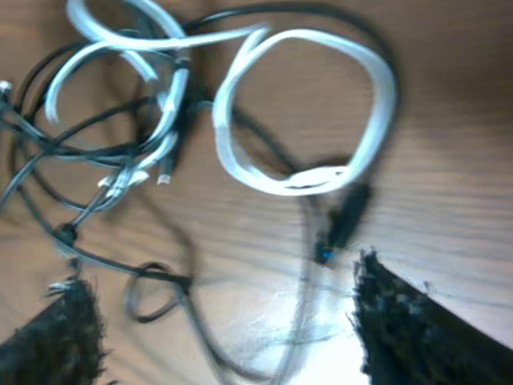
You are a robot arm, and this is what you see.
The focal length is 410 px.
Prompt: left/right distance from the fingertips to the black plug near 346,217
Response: From here, 0.067 m right.

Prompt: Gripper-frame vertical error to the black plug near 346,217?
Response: Move 0.039 m down.

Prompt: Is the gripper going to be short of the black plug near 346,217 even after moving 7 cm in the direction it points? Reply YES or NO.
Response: YES.

